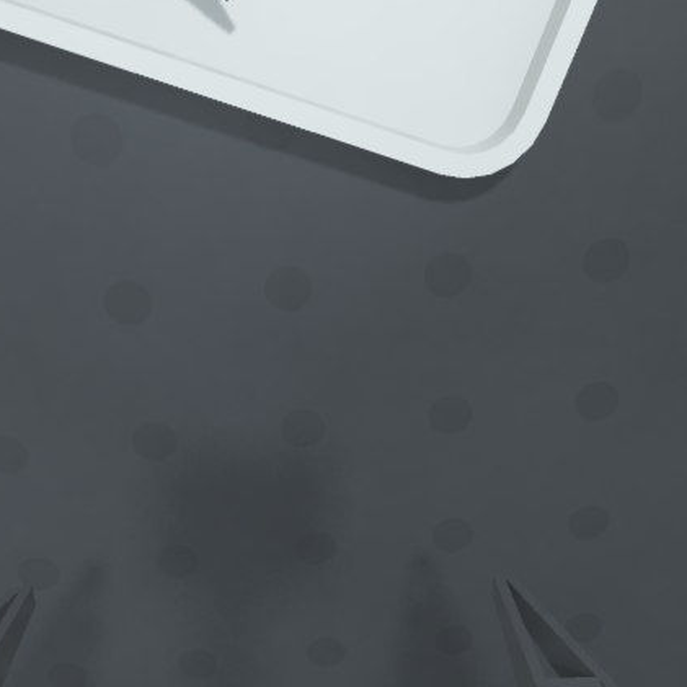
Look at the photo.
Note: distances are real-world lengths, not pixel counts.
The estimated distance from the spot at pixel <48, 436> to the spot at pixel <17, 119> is 7.7 centimeters.
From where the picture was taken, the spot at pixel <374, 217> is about 17.0 centimeters away.
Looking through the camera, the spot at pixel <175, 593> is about 20.9 centimeters away.
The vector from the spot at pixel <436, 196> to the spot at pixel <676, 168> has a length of 5.4 centimeters.
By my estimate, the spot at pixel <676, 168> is 16.9 centimeters from the camera.
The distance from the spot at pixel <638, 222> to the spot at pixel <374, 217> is 6.1 centimeters.
